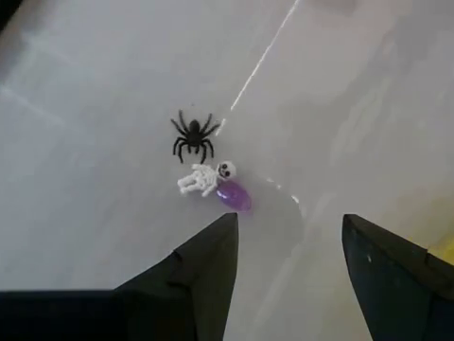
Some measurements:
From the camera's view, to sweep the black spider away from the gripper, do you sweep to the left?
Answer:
Yes.
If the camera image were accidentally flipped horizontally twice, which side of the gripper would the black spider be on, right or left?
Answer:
Left.
